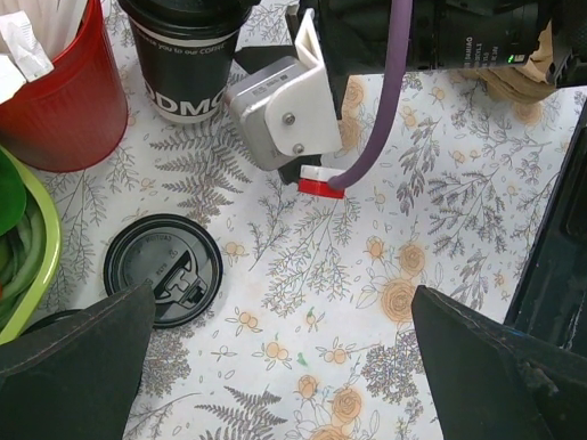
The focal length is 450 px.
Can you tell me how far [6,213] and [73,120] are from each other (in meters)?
0.074

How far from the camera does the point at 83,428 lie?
0.320ft

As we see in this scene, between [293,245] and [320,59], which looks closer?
[320,59]

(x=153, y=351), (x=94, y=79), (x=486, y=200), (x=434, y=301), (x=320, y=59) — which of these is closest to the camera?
(x=434, y=301)

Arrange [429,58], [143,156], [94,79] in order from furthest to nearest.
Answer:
[143,156]
[94,79]
[429,58]

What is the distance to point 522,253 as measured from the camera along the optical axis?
0.457m

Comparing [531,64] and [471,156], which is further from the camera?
[471,156]

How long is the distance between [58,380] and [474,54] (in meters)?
0.242

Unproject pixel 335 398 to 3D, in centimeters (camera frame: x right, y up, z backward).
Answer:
(3.7, -15.6, -38.4)

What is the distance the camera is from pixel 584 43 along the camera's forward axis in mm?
215

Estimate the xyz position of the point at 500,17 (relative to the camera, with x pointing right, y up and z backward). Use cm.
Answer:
(10.1, 9.8, -22.2)

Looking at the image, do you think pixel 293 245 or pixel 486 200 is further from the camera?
pixel 486 200

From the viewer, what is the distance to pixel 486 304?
0.436m

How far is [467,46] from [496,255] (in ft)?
0.888

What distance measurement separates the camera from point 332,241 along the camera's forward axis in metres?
0.410

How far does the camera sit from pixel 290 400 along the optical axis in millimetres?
374

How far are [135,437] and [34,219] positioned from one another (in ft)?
0.602

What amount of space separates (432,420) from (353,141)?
0.883ft

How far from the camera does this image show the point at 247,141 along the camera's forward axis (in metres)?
0.214

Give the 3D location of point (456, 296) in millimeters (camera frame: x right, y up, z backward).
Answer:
(157, -74, -430)

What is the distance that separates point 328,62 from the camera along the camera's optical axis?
0.257m

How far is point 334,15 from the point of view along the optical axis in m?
0.247

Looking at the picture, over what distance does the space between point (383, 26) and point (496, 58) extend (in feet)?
0.205
